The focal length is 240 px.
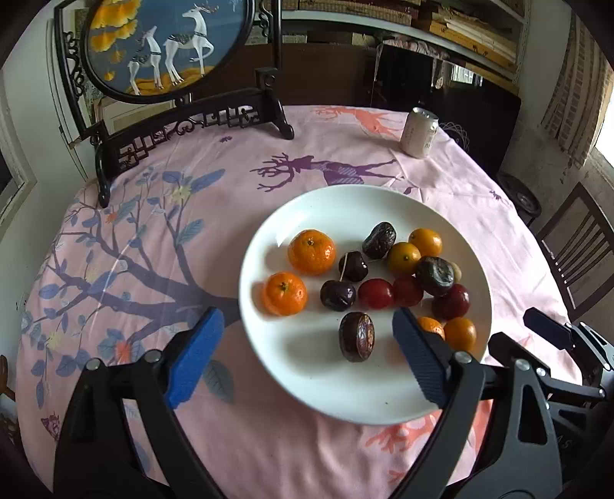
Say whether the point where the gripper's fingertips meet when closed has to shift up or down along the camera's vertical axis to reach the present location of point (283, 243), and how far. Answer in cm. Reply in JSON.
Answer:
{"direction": "up", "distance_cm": 3.5}

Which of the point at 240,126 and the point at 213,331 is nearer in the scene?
the point at 213,331

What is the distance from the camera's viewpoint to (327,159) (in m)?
0.371

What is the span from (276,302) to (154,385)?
0.137m

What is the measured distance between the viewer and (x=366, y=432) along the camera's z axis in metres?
0.146

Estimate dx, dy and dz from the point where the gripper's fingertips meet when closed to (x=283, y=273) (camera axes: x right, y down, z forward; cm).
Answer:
(-2.0, -1.0, 6.8)

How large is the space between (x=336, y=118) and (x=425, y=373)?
1.776 ft

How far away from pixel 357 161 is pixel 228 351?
333mm

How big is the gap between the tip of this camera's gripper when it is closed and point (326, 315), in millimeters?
84

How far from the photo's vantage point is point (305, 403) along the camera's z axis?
135 millimetres

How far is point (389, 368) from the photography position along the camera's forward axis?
0.177 meters

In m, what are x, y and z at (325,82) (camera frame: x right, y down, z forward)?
(0.085, -0.733, 0.889)

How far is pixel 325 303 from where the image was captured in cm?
20.1

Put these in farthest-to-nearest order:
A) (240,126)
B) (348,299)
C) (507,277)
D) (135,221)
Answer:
(240,126), (135,221), (507,277), (348,299)

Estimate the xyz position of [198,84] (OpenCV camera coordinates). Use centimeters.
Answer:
(-19.3, -28.4, 31.7)

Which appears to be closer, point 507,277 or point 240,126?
point 507,277

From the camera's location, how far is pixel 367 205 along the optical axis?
279mm

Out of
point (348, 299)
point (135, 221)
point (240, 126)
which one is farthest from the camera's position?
point (240, 126)

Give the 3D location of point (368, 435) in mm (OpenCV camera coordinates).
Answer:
(51, 161, 144)

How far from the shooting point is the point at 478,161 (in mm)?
1187

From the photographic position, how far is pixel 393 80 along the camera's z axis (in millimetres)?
2295

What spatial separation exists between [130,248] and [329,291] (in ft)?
0.851

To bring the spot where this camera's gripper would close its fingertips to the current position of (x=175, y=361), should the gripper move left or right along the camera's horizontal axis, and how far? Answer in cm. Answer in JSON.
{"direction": "left", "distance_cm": 4.6}

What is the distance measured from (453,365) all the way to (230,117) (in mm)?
490

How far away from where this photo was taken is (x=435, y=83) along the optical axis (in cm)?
179.4

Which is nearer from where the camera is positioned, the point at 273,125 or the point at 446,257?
the point at 446,257

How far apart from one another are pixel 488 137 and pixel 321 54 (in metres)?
1.230
